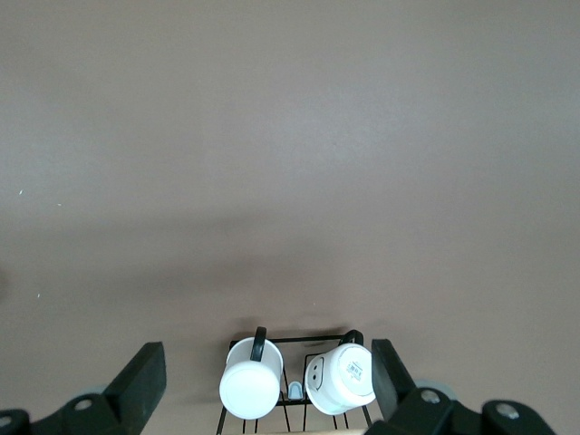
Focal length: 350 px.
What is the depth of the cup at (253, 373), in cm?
50.9
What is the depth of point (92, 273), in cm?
62.2
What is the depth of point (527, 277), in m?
0.643
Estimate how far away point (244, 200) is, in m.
0.608
